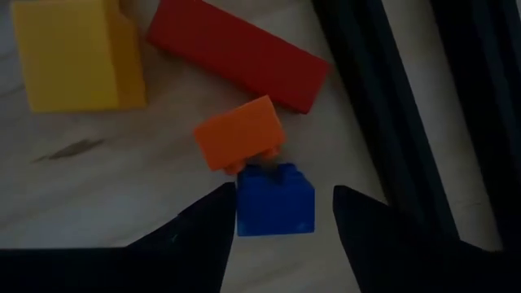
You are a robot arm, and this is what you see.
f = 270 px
Looking at the yellow block at 76,36 and the red block at 194,31, the one lying closer to the gripper's fingertips is the red block.
Comparing the orange block at 241,134 with the small blue block at 275,195, the object closer to the gripper's fingertips is the small blue block.
